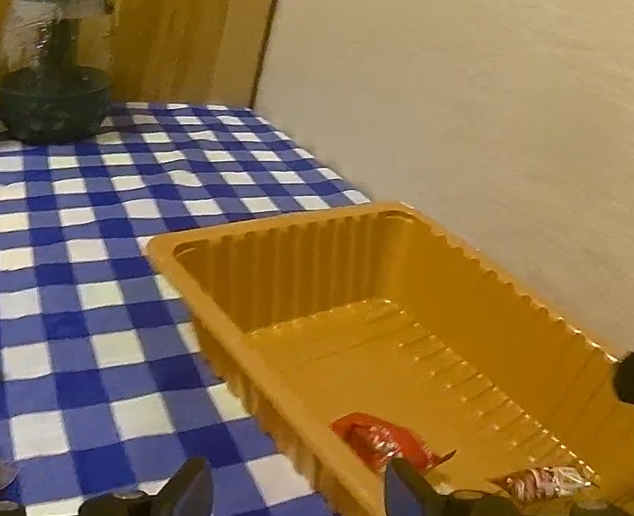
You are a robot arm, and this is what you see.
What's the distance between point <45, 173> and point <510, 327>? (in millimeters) The distance is about 415 millimeters.
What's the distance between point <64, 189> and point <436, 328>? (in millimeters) The distance is about 330 millimeters.
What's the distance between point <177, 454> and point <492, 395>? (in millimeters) The distance is about 205 millimeters.
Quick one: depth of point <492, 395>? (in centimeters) Approximately 35.3 centimeters.
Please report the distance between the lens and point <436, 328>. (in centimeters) That's 39.4 centimeters.
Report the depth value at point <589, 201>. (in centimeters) Maybe 38.0 centimeters.
